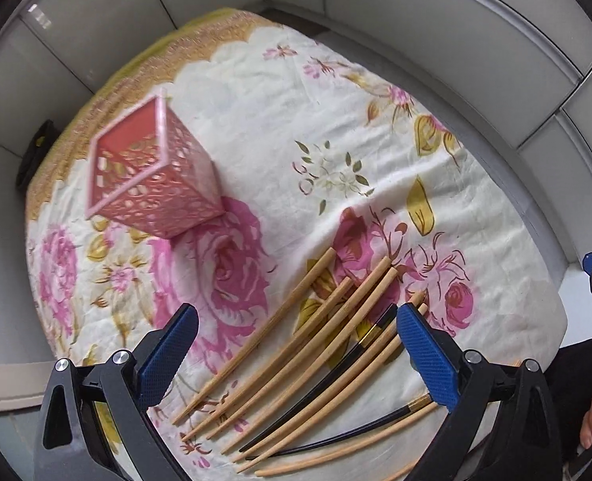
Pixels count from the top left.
Question: Where along the depth axis is the floral tablecloth at pixel (299, 110), counting from the camera?
Answer: around 23.1 cm

Question: Can the camera see the pink perforated holder right now? (yes/no)
Answer: yes

